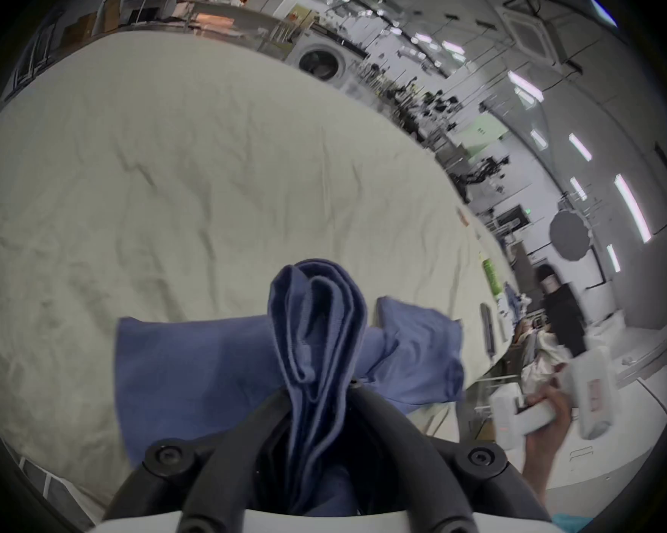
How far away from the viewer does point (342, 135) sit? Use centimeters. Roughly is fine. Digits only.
48
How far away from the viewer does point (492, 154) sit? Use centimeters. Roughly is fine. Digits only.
371
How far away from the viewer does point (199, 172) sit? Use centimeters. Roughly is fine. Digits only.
21
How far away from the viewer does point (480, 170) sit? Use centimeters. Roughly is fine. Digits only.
352
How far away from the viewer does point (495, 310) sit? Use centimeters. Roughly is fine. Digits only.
68
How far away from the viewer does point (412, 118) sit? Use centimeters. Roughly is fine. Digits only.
408
